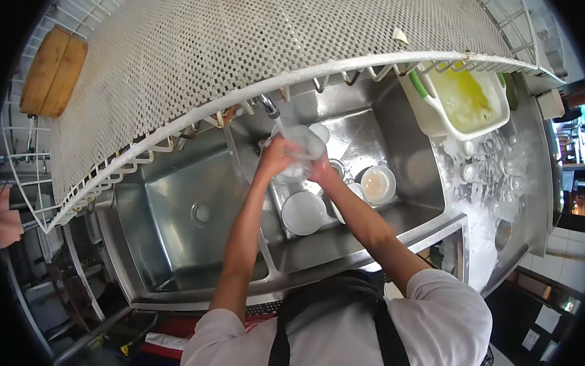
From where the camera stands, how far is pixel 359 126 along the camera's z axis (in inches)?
36.39

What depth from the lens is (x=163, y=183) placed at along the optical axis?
2.573ft

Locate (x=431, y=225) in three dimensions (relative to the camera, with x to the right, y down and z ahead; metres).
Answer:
(0.472, 0.144, 0.547)

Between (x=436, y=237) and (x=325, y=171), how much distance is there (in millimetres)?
438

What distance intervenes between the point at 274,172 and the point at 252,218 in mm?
114

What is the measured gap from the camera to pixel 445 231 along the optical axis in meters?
0.51

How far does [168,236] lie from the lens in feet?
2.53

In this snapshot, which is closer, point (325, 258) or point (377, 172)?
point (325, 258)

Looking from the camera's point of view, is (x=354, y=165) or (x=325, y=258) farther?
(x=354, y=165)

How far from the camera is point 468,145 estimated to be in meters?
0.51

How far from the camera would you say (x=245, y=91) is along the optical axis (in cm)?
8.7

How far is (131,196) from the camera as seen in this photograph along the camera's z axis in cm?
80.0

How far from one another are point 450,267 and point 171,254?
4.589ft

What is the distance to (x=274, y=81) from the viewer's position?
0.09 m

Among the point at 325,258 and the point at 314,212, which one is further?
the point at 314,212

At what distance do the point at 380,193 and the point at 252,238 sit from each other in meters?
0.70

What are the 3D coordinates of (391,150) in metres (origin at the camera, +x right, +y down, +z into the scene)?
(0.493, -0.166, 0.905)

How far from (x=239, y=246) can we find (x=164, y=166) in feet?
2.14

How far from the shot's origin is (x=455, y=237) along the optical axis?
552 millimetres

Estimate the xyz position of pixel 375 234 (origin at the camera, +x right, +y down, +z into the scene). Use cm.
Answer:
(17.9, 11.2, 39.4)

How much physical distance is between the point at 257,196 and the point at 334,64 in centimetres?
36.6
